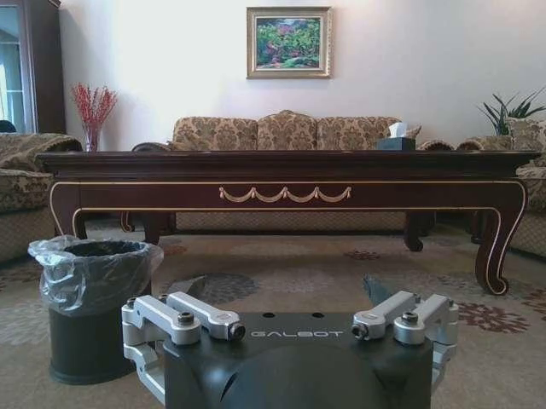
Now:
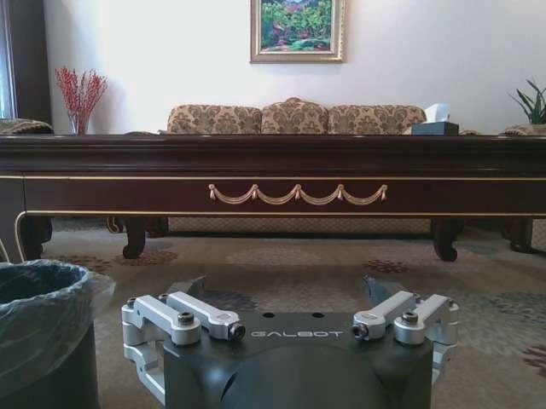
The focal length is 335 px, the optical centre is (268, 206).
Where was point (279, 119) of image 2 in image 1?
[273, 130]
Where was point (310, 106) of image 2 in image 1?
[301, 118]
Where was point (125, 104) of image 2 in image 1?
[133, 116]
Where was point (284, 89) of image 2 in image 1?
[277, 102]
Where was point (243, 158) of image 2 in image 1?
[244, 167]
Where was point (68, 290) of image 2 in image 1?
[141, 251]
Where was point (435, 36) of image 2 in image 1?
[412, 54]
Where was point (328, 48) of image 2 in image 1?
[317, 66]
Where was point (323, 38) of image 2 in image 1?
[313, 57]
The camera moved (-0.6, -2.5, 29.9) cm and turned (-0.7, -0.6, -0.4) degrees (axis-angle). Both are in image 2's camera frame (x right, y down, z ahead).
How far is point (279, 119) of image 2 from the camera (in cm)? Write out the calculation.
Same point in image 1: (273, 130)
Lens distortion: small
Corrected for the turn = (273, 130) rotated by (0.7, 0.6, 0.4) degrees = (277, 126)
Shift in y = 126 - 119 = 7 px, too small to triangulate
Depth by eye ~ 263.5 cm
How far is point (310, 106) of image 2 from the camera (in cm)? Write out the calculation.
Same point in image 1: (301, 118)
Lens distortion: small
Corrected for the turn = (301, 118) rotated by (0.7, 0.6, 0.4) degrees = (305, 114)
Shift in y = 114 - 106 = 8 px, too small to triangulate
Depth by eye ~ 265.9 cm
